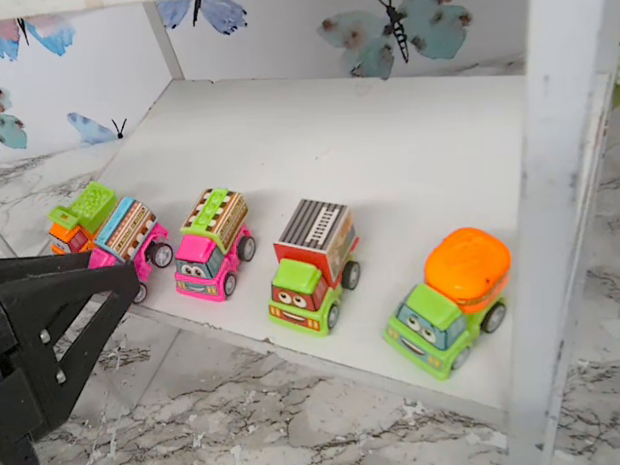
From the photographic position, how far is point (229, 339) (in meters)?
0.29

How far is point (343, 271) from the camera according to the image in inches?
11.04

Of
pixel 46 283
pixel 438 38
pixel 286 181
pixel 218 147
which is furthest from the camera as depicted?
pixel 438 38

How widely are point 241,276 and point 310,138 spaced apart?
10.6 cm

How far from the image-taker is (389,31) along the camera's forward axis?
62.7cm

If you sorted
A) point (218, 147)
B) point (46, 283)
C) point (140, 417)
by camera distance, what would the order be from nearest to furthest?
point (46, 283)
point (218, 147)
point (140, 417)

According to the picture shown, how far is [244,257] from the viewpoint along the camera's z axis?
306 mm

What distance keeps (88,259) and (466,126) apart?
8.56 inches

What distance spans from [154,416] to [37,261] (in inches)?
9.04

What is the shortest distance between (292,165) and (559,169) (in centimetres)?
22.2

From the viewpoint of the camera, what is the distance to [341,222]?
0.27m

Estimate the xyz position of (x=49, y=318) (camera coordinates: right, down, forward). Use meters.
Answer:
(-0.108, 0.033, 0.220)

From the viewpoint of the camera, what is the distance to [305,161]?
14.07 inches

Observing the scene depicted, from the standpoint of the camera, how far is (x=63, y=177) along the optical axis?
2.274ft

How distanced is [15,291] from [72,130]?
555mm

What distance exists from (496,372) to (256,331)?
0.10m

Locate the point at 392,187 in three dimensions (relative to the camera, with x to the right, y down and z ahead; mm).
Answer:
(41, -22, 330)

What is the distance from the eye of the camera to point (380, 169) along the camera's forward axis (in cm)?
34.0

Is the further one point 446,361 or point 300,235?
point 300,235

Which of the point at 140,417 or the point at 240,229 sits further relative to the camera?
the point at 140,417

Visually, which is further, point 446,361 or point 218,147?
point 218,147

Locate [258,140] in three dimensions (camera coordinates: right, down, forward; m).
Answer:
(-0.036, -0.056, 0.381)

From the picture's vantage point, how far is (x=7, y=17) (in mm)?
184
